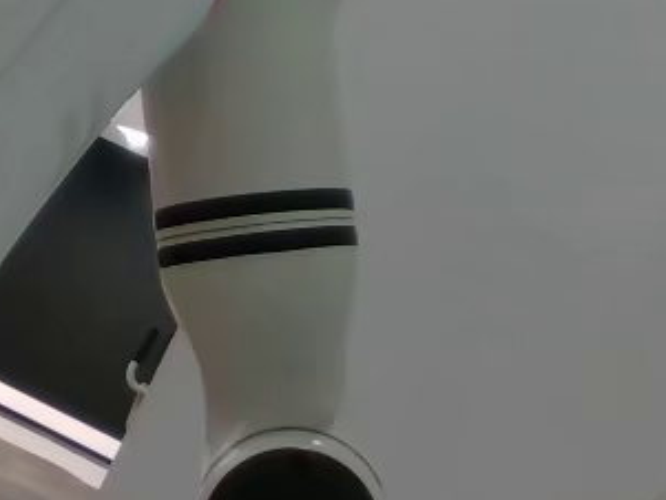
Tell me how far into the scene pixel [109, 377] sits, measured from the camera. (Unit: inches) Answer in JSON. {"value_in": 183.3}
Taking depth into account, what's the distance between pixel [481, 478] and pixel [445, 304]? (Unit: inches) Answer in JSON. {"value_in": 4.0}
What is the depth value of pixel [481, 478]? (Unit: inches) Answer in JSON. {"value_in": 29.8}
Pixel [175, 149]: more than 7 inches from the lens or not? Answer in JSON. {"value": true}
Depth of pixel [445, 304] from the viewer? (Unit: inches) Answer in JSON. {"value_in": 30.6}
What's the depth to pixel [65, 326]? (Unit: inches) Answer in JSON. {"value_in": 185.5}
the camera and pixel [244, 204] less than 20 inches apart? Answer in JSON. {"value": true}
distance pixel [109, 377] and pixel [299, 189]
(Unit: inches) Answer in JSON. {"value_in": 170.9}
